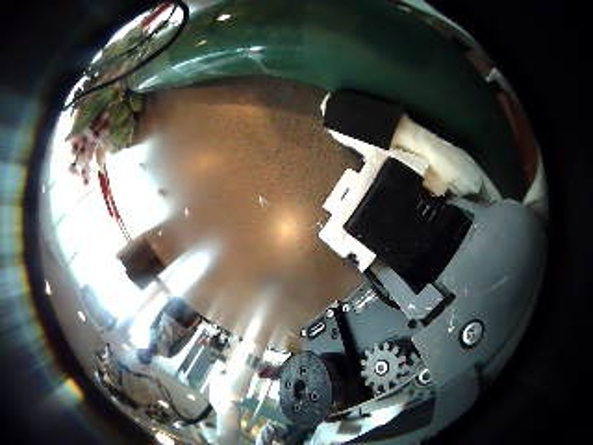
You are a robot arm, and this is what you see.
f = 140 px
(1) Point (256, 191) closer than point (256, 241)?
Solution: Yes
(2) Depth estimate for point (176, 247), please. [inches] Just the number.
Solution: 6.3
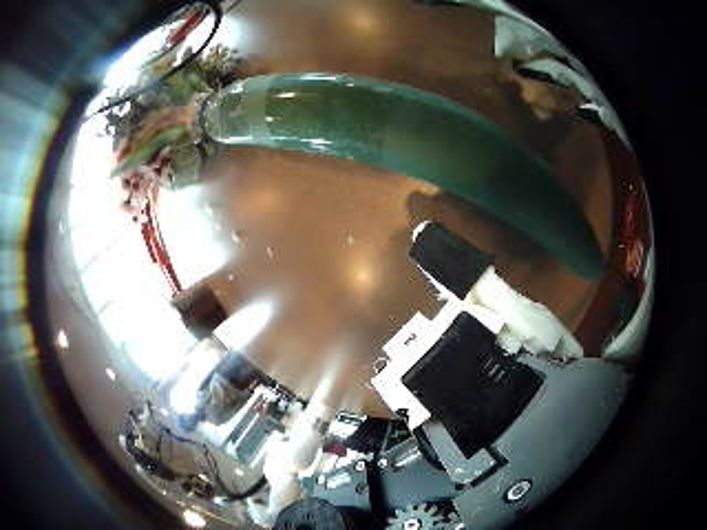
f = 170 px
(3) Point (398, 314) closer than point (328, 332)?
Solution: Yes
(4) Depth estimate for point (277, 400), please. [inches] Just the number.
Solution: 146.0
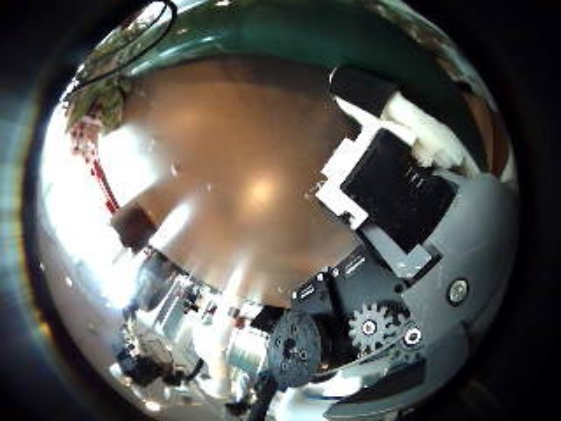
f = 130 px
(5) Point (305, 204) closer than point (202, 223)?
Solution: Yes
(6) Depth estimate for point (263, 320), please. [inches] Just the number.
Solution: 18.6
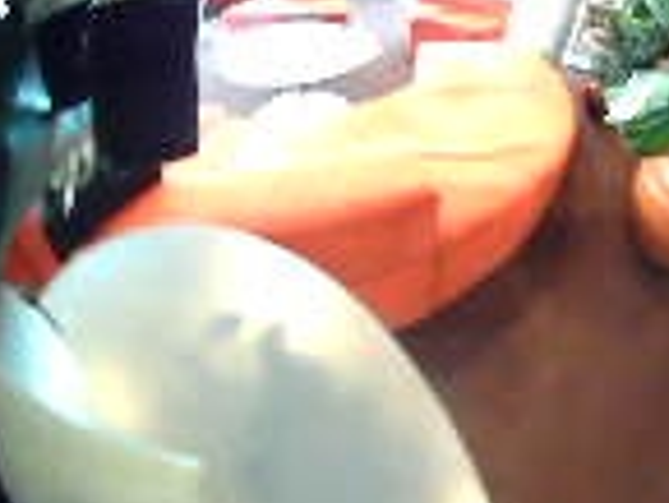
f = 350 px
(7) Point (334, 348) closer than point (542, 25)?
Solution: Yes
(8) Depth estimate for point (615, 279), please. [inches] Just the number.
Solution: 46.7
